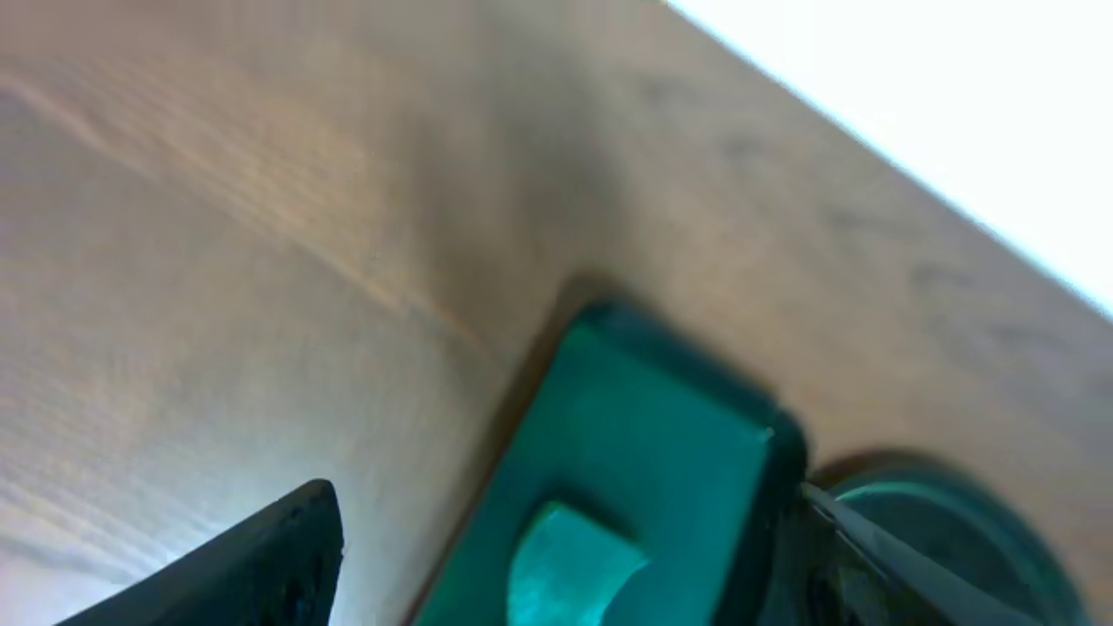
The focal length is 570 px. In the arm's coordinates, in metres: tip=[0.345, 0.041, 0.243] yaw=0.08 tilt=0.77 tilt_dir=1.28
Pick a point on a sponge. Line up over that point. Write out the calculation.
Sponge: pixel (574, 557)
Going straight down, the gripper lands at: (412, 474)
Gap right in the image ≈ 0.089 m
Gap up in the image ≈ -0.044 m
Image right, in the arm's axes = (cos(yaw), sin(yaw)) = (cos(0.08), sin(0.08)) = (0.997, 0.080)
Image up, in the arm's axes = (-sin(yaw), cos(yaw)) = (-0.080, 0.997)
Move = gap right × image right + gap up × image up = 0.089 × (0.997, 0.080) + (-0.044) × (-0.080, 0.997) = (0.092, -0.037) m
Goal = tip + move = (0.345, 0.041) + (0.092, -0.037) = (0.437, 0.004) m
Length of the move = √(0.092² + (-0.037)²) = 0.099 m
Lined up before the move (within 0.02 m)? 0.099 ≥ 0.02, so no
